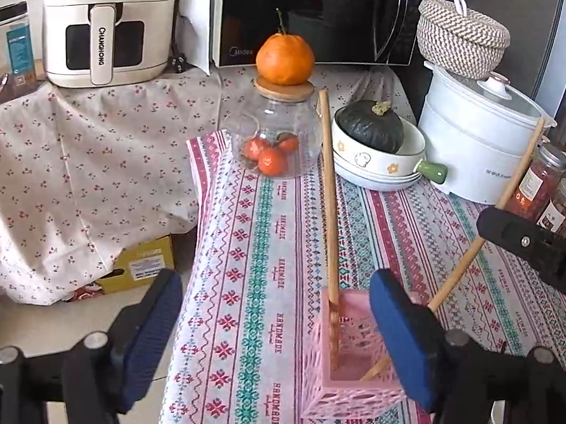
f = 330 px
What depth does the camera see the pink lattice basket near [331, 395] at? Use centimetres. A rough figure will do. 18 centimetres
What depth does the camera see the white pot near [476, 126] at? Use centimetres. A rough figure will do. 40 centimetres
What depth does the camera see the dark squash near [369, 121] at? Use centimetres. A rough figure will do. 44 centimetres
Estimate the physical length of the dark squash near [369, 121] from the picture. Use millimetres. 102 millimetres
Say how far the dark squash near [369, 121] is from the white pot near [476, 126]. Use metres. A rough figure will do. 0.16 metres
